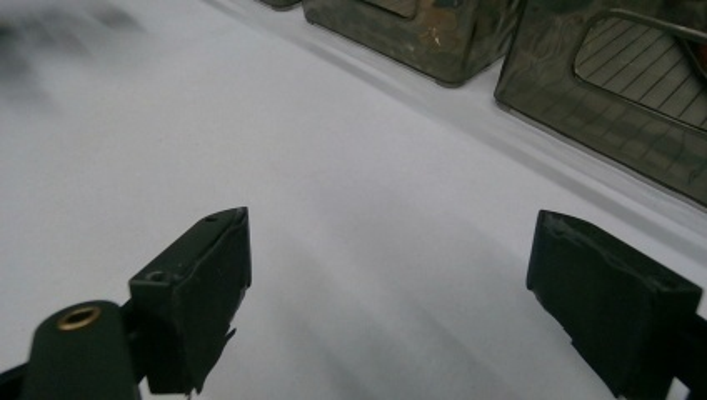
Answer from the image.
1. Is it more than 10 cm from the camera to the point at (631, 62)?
Yep.
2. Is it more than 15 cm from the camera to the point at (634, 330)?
Nope.
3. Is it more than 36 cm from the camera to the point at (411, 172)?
Nope.
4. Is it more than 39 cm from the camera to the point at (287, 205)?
Nope.
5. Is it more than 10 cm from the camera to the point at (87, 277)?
Yep.
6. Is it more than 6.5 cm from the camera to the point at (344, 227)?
Yep.
